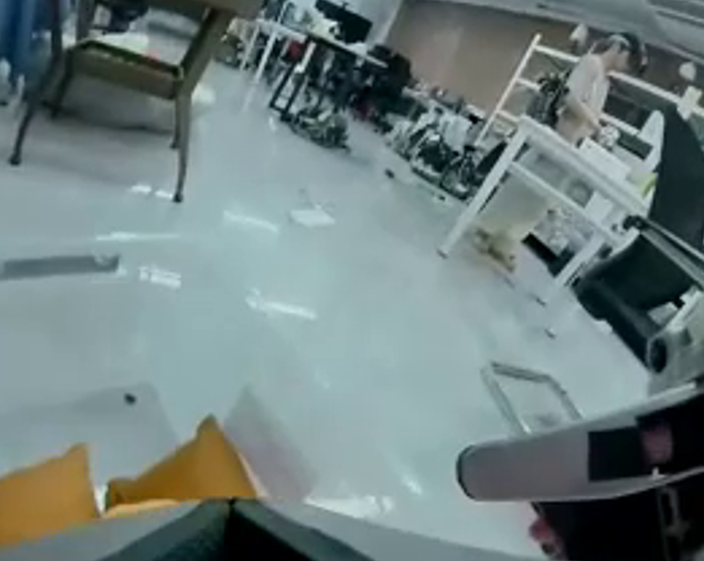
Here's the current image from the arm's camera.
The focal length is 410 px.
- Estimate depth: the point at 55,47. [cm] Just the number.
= 84.3
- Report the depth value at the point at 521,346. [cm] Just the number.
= 179.7
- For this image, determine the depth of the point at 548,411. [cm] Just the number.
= 144.1
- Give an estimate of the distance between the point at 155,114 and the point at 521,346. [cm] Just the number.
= 190.0
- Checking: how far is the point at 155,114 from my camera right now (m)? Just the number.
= 1.583
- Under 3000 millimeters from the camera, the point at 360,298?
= Yes
